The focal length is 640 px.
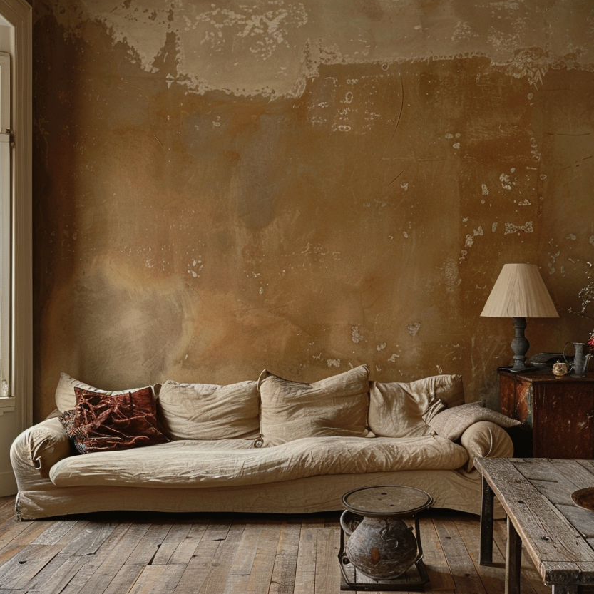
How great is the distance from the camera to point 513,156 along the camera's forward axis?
4.86 metres

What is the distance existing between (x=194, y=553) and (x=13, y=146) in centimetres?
309

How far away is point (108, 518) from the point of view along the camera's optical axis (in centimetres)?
390

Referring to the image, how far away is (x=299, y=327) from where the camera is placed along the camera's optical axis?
4889 mm

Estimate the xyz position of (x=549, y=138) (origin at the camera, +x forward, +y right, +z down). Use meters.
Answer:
(4.85, 1.92, -1.20)

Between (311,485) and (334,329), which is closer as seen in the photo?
(311,485)

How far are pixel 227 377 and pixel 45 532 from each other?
170cm

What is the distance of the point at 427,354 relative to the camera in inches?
191

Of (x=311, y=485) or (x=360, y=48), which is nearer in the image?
(x=311, y=485)

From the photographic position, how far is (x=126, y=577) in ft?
9.87

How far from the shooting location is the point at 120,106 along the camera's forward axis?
195 inches

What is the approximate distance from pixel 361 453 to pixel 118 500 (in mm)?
1473

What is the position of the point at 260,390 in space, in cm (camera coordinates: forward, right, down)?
(451, -25, 66)

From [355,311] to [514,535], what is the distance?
8.03 ft

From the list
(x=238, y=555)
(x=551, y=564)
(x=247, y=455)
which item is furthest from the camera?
(x=247, y=455)

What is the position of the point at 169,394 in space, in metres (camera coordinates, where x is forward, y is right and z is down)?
(4.59, -0.91, 0.70)

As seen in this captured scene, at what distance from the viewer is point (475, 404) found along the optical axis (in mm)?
4287

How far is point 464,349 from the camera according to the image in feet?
15.9

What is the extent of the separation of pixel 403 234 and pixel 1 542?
331cm

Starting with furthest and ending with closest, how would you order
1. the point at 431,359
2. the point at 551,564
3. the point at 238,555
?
the point at 431,359 → the point at 238,555 → the point at 551,564

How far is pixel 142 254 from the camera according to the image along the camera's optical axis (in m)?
4.94

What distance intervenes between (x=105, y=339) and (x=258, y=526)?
78.0 inches

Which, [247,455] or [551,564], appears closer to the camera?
[551,564]
